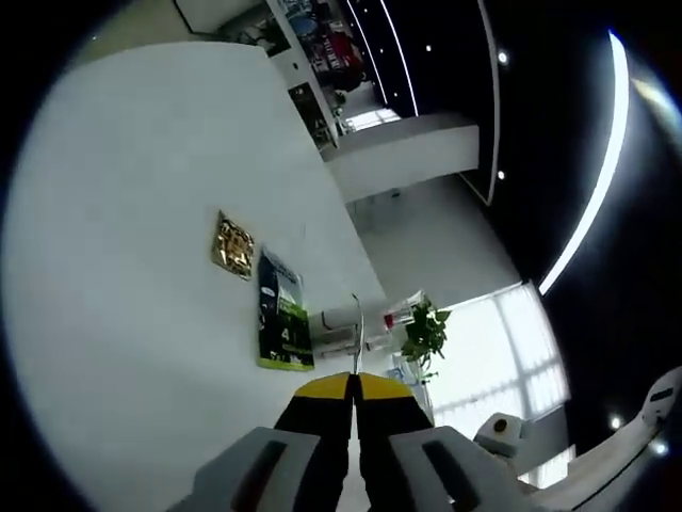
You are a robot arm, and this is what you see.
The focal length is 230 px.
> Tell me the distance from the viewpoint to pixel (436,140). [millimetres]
2257 millimetres.
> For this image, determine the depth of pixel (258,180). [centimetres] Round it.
Around 31 centimetres.
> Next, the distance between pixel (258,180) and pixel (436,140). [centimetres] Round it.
Best guess: 269 centimetres.
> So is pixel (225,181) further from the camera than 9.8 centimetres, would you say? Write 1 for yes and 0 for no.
1
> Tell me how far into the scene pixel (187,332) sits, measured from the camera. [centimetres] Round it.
Its depth is about 13 centimetres.
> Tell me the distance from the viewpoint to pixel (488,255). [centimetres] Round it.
Depth: 264 centimetres.
